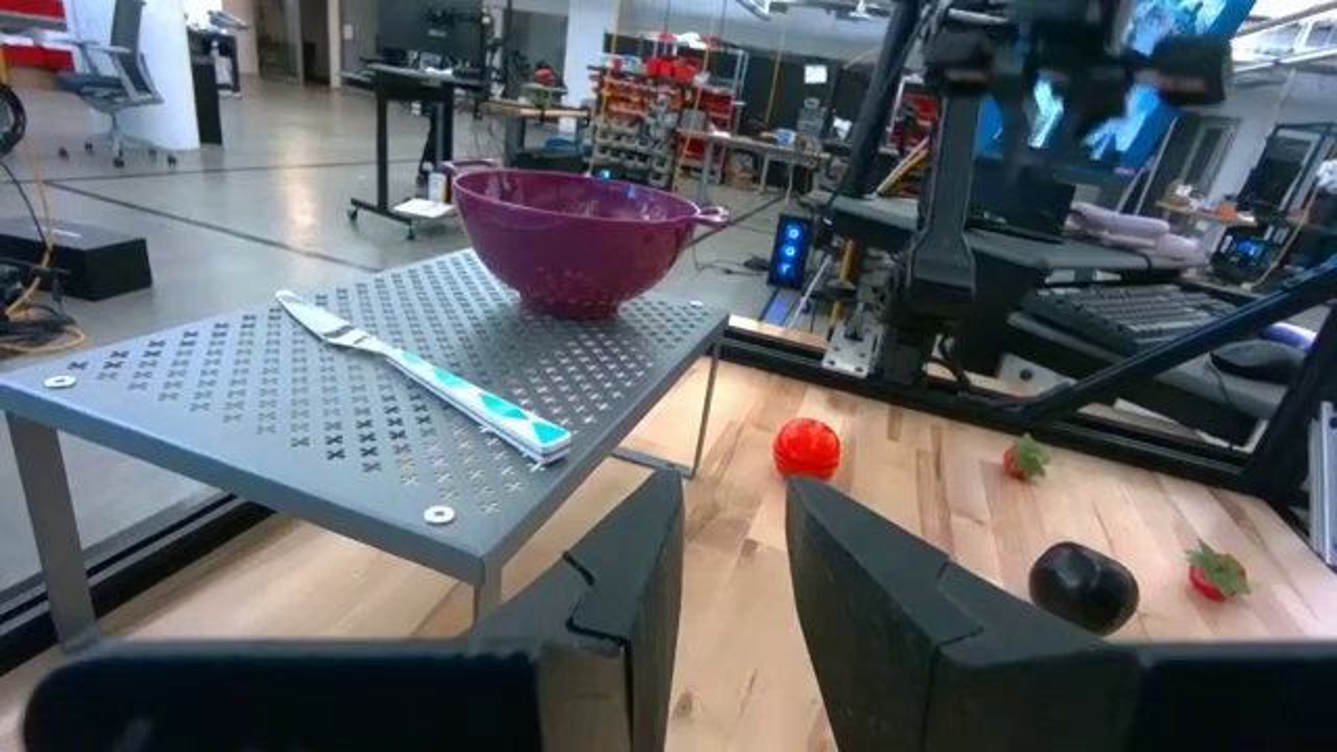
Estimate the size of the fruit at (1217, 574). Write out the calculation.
True size ≈ 4.1 cm
Endpoints: (1207, 544), (1225, 599)
Size in the image = sqrt((1225 - 1207)^2 + (599 - 544)^2) = 58 px
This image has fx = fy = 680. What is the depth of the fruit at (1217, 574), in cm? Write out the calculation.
Distance = focal length * true size / size in the image = 680 * 4.1 / 58 = 48.1 cm
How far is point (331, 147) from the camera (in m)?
4.451
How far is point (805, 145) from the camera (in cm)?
378.8
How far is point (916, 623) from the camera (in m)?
0.062
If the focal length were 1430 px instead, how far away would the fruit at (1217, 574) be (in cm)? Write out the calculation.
Distance = focal length * true size / size in the image = 1430 * 4.1 / 58 = 101.1 cm
